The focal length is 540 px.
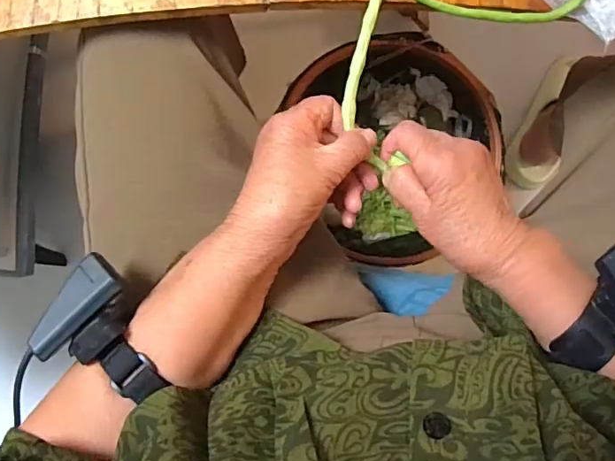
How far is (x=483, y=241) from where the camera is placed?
32.0 cm

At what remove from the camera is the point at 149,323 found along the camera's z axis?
30.4 centimetres

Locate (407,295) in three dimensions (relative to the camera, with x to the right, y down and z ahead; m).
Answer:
(0.083, 0.054, 0.445)

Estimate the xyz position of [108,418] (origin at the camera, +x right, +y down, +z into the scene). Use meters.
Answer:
(-0.113, 0.109, 0.284)

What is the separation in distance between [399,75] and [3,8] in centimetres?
46.0

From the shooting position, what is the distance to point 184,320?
305mm

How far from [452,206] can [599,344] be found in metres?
0.131

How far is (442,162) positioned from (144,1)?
8.73 inches

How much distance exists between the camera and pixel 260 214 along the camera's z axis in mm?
312

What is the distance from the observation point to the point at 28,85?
70.8 cm

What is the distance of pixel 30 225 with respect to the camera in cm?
73.1

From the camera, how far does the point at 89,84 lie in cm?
36.6

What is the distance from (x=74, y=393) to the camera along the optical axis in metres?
0.294

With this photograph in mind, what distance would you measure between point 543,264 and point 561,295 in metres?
0.023

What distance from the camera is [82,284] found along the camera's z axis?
11.65 inches

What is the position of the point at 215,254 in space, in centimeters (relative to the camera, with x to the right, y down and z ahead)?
(-5.4, 1.4, 31.3)
